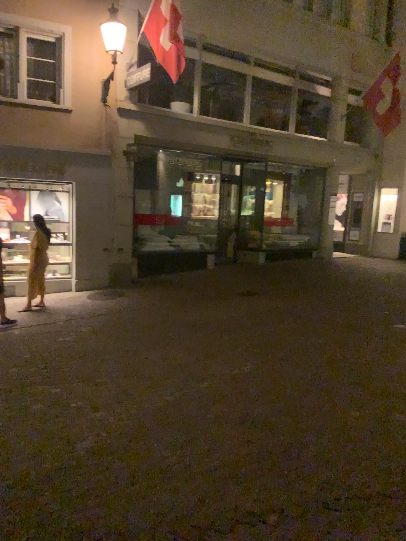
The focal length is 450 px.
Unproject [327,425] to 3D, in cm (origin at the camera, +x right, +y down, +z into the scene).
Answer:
(91, 116, 327)

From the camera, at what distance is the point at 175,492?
2.56m

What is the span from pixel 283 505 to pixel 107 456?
1198 mm

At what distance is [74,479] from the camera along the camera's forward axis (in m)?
2.73

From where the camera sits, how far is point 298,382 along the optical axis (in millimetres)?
4105

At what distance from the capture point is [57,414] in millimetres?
3650

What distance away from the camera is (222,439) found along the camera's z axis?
10.3 feet

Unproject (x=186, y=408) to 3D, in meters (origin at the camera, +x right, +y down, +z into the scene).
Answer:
(-0.13, 1.16, 3.66)

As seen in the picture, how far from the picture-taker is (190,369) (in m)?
4.56

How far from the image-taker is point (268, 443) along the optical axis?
3.04m

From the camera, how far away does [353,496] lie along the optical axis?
245cm

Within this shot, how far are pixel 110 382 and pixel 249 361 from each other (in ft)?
4.78

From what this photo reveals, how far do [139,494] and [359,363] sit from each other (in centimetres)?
275

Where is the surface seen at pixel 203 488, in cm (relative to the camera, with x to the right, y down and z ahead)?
(0, 129, 259)

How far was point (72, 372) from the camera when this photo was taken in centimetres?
461
